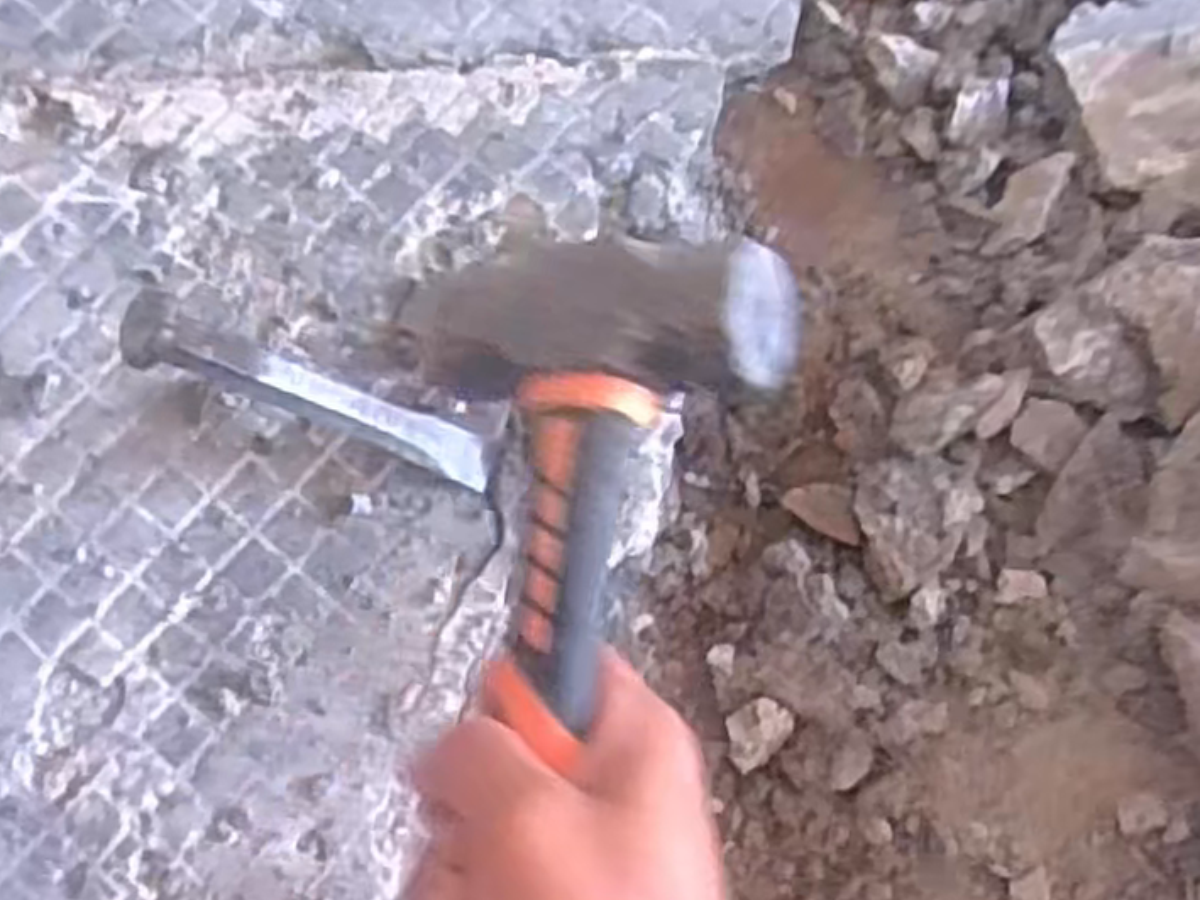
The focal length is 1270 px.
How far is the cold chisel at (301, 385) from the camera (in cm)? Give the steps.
Endpoints: (121, 318), (488, 481)
Actual size: about 14.3 cm
Apparent size = sqrt((488 - 121)^2 + (481 - 318)^2) = 402 px
Depth = focal length * actual size / apparent size = 1270 * 14.3 / 402 = 45.2 cm
